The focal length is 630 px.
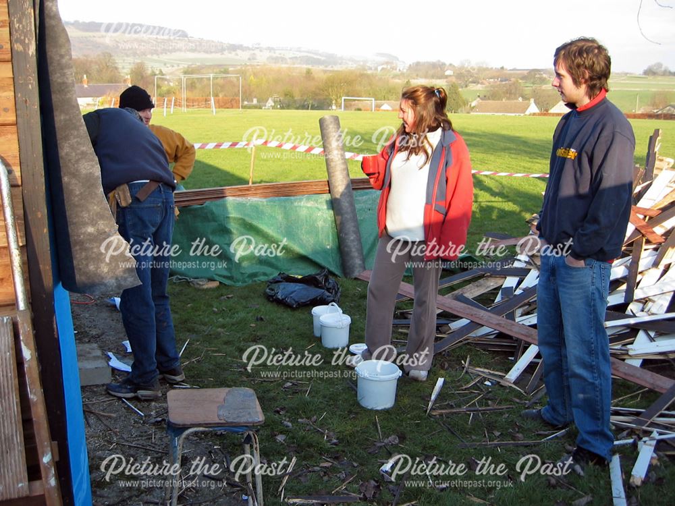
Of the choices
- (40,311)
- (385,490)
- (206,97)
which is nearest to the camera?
(40,311)

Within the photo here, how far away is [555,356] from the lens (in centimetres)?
390

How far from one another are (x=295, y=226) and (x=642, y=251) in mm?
3689

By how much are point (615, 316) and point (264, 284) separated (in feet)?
11.9

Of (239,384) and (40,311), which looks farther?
(239,384)

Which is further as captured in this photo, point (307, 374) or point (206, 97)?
point (206, 97)

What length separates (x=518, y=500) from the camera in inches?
134

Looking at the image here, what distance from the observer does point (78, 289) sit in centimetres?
260

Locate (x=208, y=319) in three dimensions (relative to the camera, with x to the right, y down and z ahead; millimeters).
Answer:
(-1242, 639, 6035)

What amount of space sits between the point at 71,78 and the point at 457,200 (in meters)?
2.74

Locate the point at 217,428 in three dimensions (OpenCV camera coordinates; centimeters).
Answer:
(-54, 79, 283)

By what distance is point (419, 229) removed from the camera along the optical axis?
445cm

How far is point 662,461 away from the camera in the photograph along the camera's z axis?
12.1 ft

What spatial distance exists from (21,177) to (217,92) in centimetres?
7213

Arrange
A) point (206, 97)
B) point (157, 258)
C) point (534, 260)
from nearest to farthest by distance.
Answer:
1. point (157, 258)
2. point (534, 260)
3. point (206, 97)

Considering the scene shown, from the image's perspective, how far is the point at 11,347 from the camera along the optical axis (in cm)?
205

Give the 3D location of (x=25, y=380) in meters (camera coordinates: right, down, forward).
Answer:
(-1.05, 0.43, 2.11)

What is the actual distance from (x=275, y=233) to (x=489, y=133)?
2599 centimetres

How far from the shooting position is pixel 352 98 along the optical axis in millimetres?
65812

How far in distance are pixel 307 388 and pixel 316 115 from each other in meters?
42.6

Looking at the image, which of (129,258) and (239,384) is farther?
(239,384)

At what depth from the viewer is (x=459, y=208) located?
441 cm

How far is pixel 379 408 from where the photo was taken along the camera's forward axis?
435 centimetres
